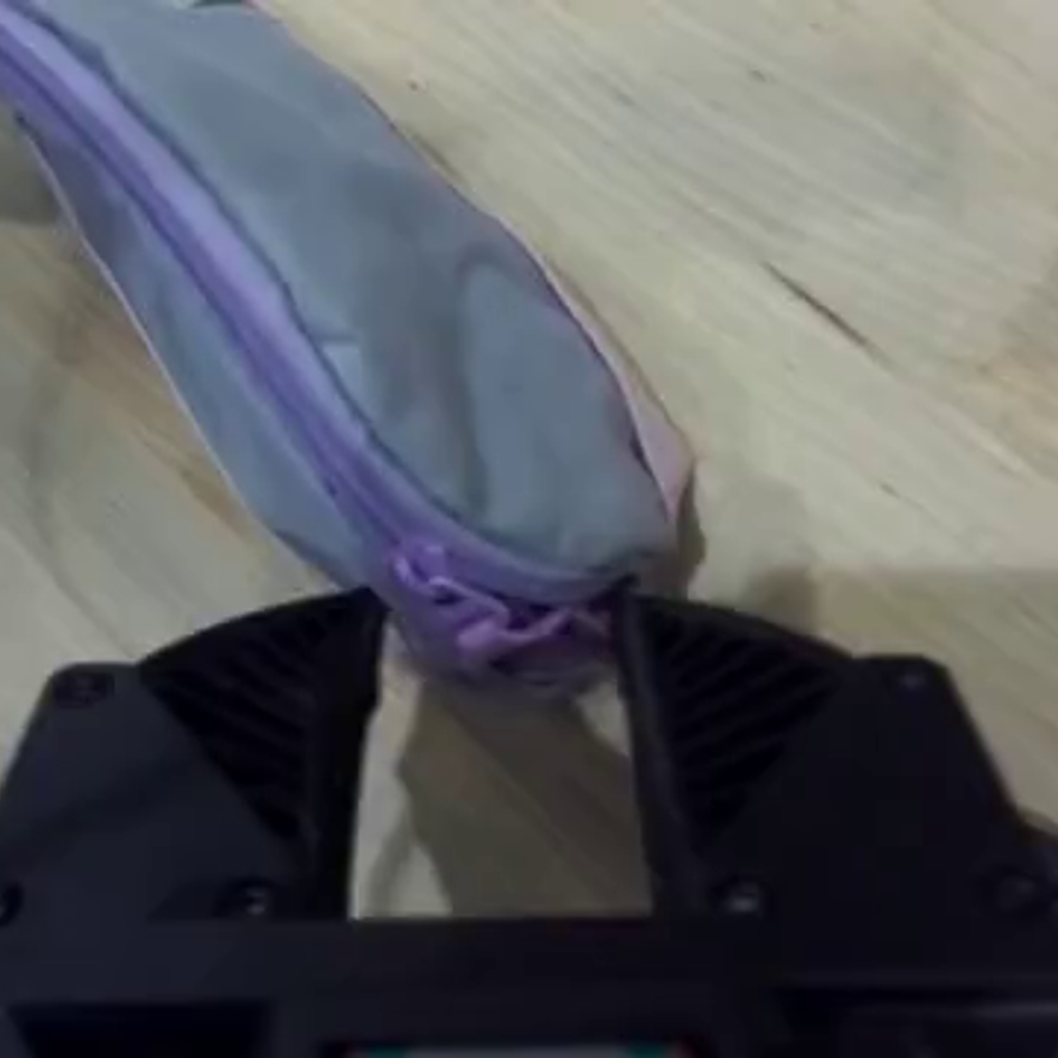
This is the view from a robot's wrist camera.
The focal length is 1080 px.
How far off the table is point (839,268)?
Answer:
0.0 cm
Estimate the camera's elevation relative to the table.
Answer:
25.4 cm
